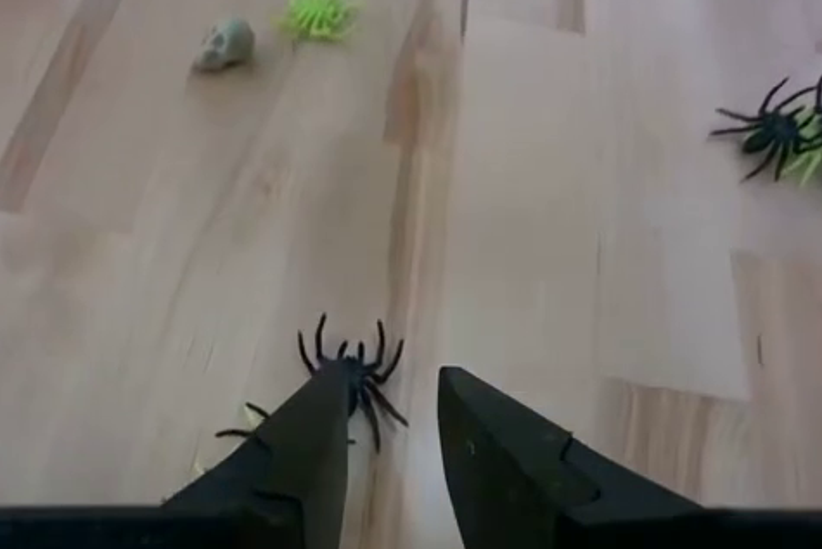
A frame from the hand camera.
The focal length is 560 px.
To line up with the skull, should the gripper slide right or left?
=> left
Measured directly from the gripper's fingertips, is the green spider at most 0.2 m away?
=> yes
Will the fingertips stop short of the skull if the gripper is pushed forward 0.2 m?
=> no
